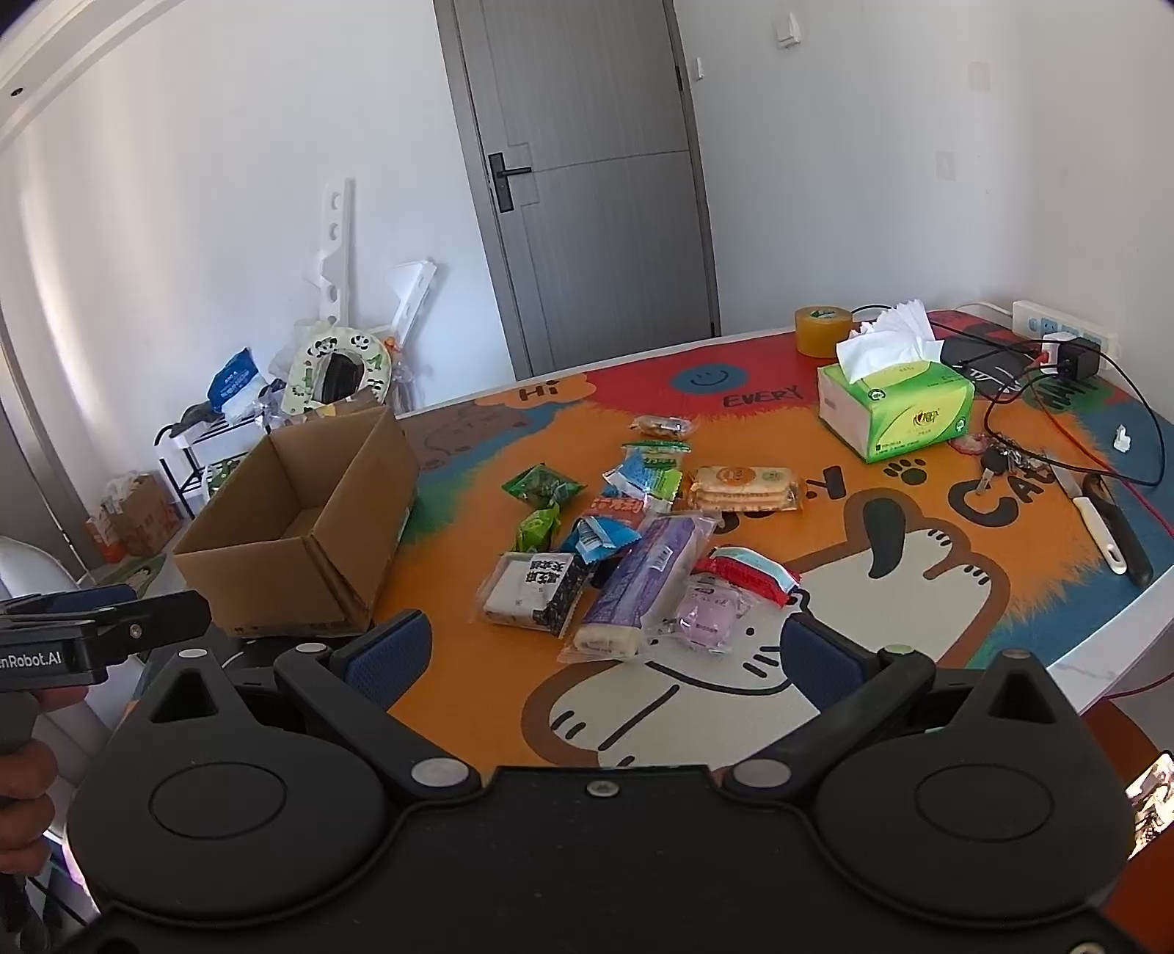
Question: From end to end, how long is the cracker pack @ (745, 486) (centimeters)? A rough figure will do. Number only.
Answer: 9

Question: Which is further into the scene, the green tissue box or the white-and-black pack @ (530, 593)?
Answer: green tissue box

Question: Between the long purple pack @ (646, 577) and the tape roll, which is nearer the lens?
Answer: long purple pack

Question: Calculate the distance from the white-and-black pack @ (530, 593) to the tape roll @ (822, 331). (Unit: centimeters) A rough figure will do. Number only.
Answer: 51

